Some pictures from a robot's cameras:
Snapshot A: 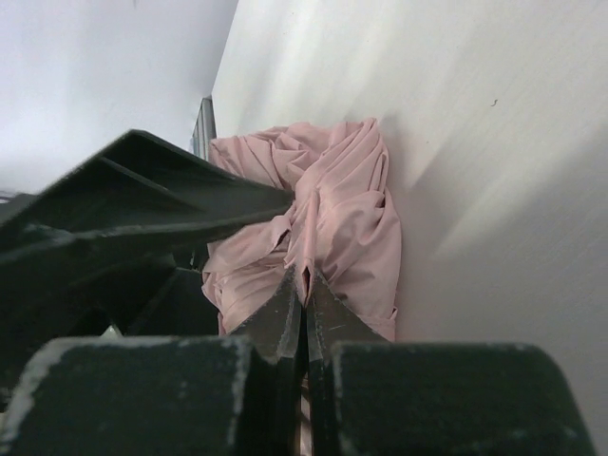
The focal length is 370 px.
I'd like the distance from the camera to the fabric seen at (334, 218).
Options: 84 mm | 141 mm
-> 141 mm
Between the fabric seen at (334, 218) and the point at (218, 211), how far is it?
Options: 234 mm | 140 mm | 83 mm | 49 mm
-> 49 mm
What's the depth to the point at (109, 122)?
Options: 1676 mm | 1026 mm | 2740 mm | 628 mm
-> 628 mm
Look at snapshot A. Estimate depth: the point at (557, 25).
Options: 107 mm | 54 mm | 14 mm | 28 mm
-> 107 mm
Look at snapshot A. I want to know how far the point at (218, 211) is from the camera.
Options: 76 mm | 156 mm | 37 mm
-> 156 mm
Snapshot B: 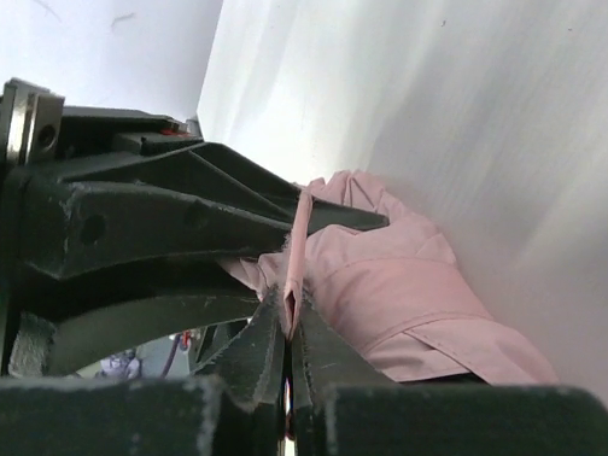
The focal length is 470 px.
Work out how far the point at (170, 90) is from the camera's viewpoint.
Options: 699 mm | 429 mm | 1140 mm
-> 699 mm
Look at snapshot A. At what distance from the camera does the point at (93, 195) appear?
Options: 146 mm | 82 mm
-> 146 mm
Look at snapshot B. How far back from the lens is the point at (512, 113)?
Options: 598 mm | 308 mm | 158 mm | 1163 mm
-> 158 mm
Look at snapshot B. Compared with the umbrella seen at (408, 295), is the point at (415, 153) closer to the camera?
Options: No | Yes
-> No
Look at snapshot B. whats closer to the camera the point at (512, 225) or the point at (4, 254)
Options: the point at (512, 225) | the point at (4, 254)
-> the point at (4, 254)
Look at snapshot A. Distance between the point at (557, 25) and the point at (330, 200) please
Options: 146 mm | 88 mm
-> 88 mm
